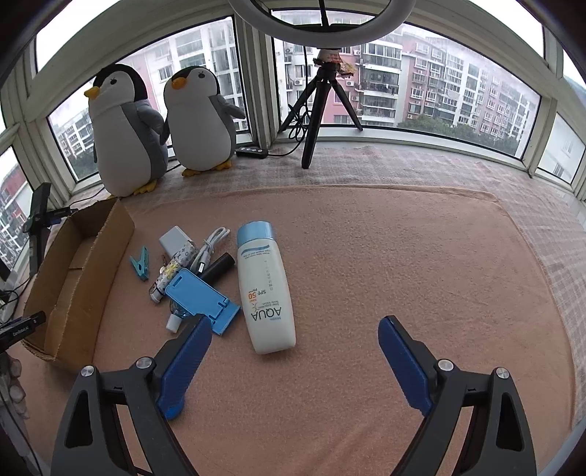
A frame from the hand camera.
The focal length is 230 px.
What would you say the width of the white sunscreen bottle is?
4.7 cm.
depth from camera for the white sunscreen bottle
20.1 cm.
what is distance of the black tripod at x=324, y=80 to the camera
30.5 cm.
